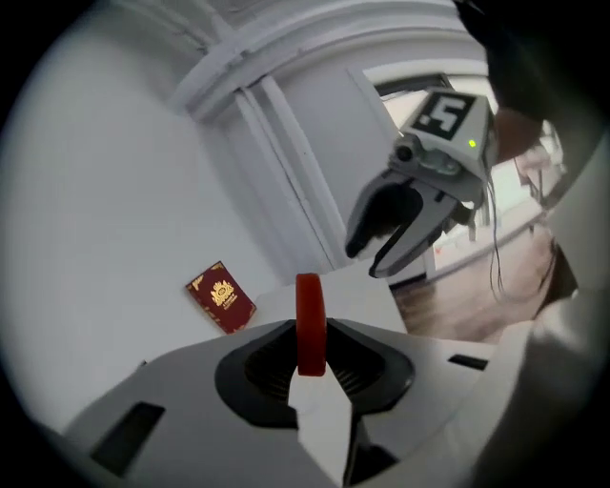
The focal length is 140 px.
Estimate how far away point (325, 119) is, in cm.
76.5
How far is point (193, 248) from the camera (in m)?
0.505
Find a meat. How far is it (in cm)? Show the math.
Position in the image: (310, 319)
Edges: (296, 325), (326, 324)
Size in pixels = sqrt((326 - 296)^2 + (325 - 324)^2) = 30 px
True size: about 2.0 cm
Depth = focal length * true size / size in pixels = 140 * 2.0 / 30 = 9.3 cm
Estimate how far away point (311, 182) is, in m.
0.789
